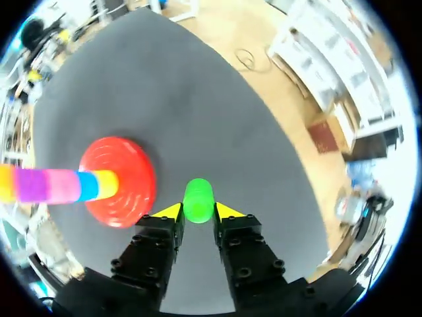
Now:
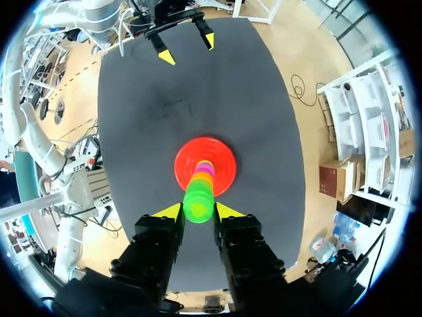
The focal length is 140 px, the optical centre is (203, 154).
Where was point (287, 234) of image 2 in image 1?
[298, 232]
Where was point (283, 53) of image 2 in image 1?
[218, 36]
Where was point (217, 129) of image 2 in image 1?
[110, 126]
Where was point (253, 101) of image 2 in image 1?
[148, 70]
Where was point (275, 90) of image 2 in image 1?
[176, 45]
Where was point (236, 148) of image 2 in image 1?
[138, 138]
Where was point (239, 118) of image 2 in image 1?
[133, 98]
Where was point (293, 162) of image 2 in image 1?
[248, 118]
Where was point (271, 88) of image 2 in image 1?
[171, 45]
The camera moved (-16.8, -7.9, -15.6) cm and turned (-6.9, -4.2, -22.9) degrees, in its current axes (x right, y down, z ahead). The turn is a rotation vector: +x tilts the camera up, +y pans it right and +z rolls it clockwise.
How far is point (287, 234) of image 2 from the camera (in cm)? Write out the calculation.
In image 1: (298, 232)
Lens distortion: too large to triangulate
Depth ≈ 39.1 cm
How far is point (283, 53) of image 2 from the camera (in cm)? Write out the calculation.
In image 1: (218, 36)
Lens distortion: too large to triangulate
Depth ≈ 106.4 cm
